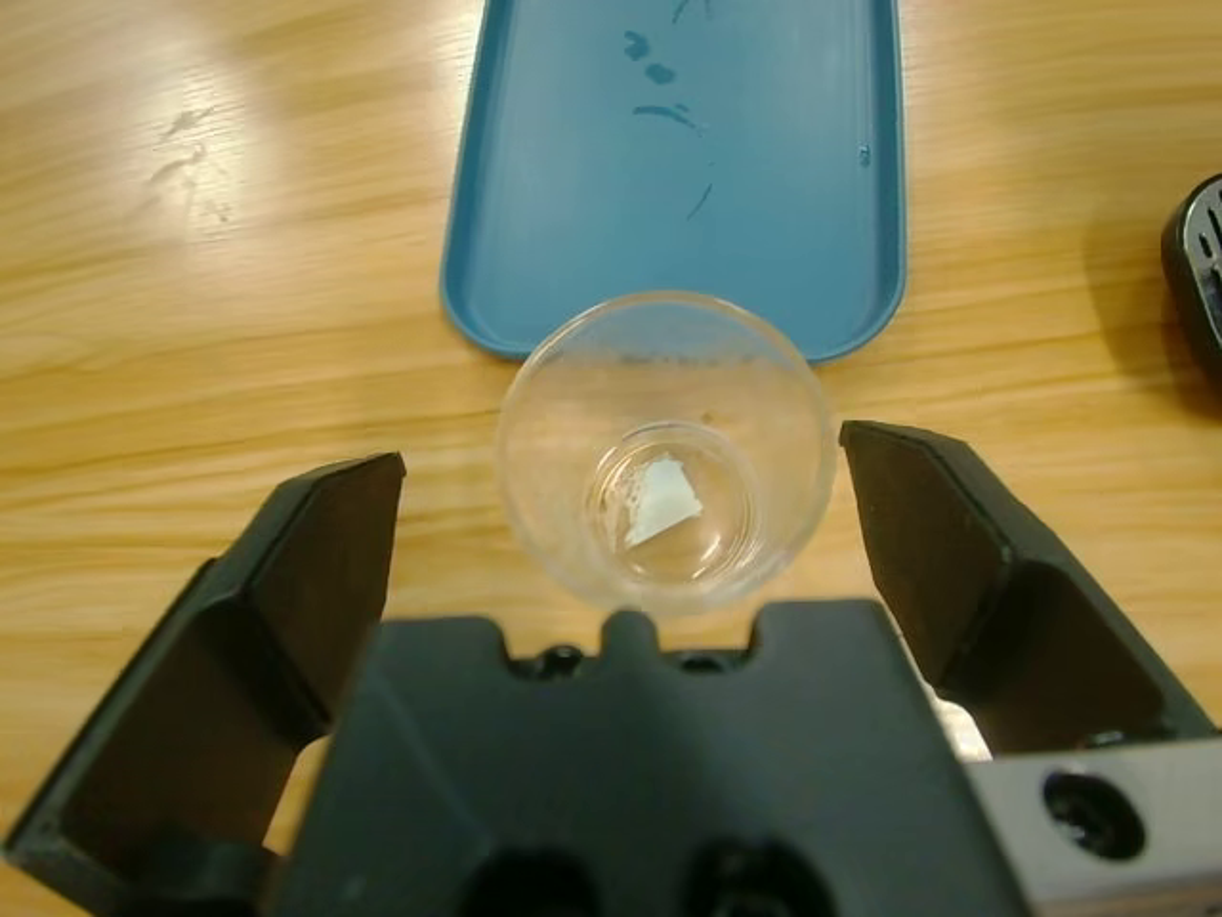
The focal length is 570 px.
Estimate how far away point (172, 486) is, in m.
0.226
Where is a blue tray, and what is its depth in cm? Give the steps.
Position in the image: (659, 144)
Edge pixels: (457, 180), (902, 180)
Size in the image = 902 - 457 = 445 px
True size ≈ 17.1 cm
Depth = focal length * true size / size in the image = 570 * 17.1 / 445 = 21.9 cm
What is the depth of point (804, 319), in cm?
20.7
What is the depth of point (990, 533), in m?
0.076
